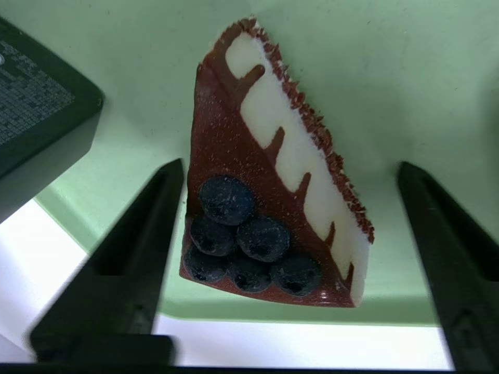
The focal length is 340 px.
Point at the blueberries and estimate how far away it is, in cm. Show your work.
Pixel: (263, 239)
Edges: (246, 221), (281, 256)
Span in pixels = √((281 - 246)² + (256 - 221)²) = 49 px
Real span ≈ 1.5 cm
Depth = focal length × real span / span in pixels = 340 × 1.5 / 49 = 10.4 cm
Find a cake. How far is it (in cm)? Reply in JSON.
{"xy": [258, 171], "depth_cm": 8.9}
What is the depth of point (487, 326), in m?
0.068
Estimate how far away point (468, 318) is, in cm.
7.5
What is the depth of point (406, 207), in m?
0.118
